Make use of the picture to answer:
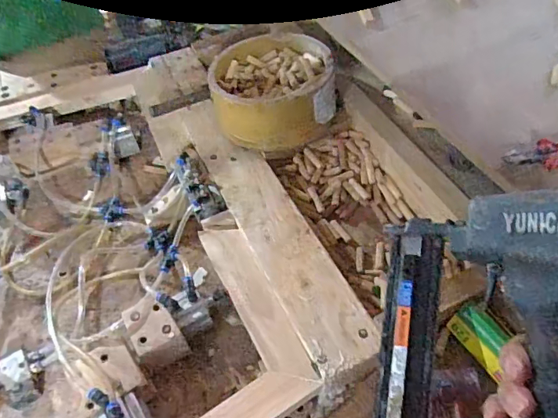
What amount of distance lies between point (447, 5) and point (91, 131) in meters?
0.721

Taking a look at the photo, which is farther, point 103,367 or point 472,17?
point 472,17

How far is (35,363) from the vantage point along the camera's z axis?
2.239 feet

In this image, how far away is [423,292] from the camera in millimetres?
375

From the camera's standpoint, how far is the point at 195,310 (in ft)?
2.198

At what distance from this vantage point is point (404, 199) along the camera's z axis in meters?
0.815

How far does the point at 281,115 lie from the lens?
31.96 inches

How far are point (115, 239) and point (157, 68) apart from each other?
43.2 cm

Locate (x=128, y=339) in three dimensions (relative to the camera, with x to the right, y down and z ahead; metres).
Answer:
(-0.204, 0.177, 0.636)

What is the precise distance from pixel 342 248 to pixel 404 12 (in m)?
0.464

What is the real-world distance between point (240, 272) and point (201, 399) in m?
0.187

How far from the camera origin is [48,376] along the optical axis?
26.77 inches

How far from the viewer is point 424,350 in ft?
1.192

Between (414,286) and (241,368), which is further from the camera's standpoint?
(241,368)

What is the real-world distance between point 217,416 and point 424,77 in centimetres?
61.4

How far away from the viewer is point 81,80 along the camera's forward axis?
102.1cm

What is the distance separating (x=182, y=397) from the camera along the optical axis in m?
0.634

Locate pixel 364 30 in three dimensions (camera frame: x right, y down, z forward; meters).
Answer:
(0.156, -0.325, 0.851)

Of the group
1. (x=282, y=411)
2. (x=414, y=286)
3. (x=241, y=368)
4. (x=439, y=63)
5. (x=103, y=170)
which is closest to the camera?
(x=414, y=286)

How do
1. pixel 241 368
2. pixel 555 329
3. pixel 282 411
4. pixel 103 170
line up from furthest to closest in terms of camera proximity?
pixel 103 170 → pixel 241 368 → pixel 282 411 → pixel 555 329

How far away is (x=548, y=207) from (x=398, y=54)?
0.569 metres

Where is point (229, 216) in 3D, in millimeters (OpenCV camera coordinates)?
(-83, 13, 783)

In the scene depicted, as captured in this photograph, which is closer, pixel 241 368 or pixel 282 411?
pixel 282 411
